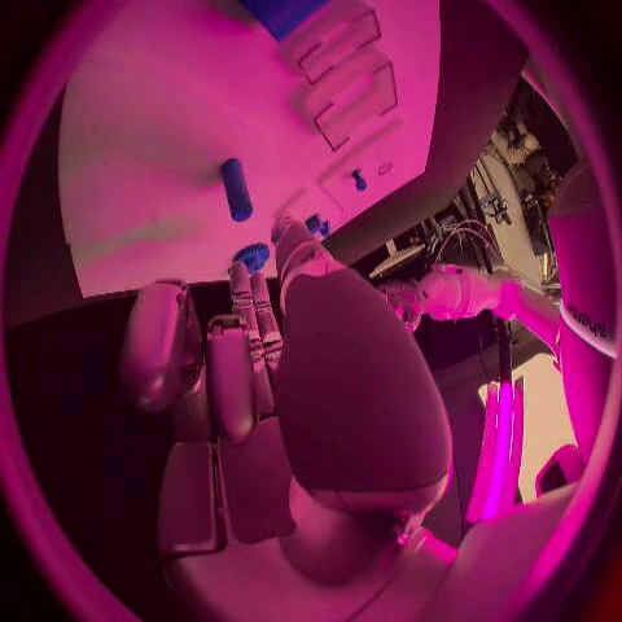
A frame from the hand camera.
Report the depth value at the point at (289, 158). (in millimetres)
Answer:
138
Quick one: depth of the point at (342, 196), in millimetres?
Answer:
225
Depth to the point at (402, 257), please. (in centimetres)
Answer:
140.4
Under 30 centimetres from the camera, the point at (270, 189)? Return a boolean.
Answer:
true
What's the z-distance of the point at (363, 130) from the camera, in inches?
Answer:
5.2
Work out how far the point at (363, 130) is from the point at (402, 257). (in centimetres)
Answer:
152.8
